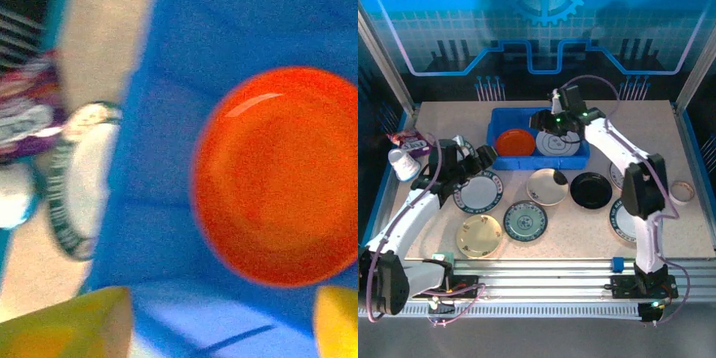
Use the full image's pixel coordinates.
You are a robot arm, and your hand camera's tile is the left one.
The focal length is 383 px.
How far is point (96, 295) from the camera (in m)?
0.084
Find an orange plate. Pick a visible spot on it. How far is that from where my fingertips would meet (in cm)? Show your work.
Where the fingertips would meet: at (223, 305), depth ≈ 9.3 cm
Orange plate: at (295, 175), depth ≈ 27.0 cm
Forward = object depth - fingertip depth = 27.0 - 9.3 = 17.7 cm
Right of the fingertips ≈ 5.3 cm
Down from the fingertips ≈ -2.7 cm
Distance = sqrt(forward^2 + right^2 + down^2) = sqrt(17.7^2 + 5.3^2 + (-2.7)^2) = 18.7 cm
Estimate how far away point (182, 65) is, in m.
0.285
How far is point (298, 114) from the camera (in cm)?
27.3
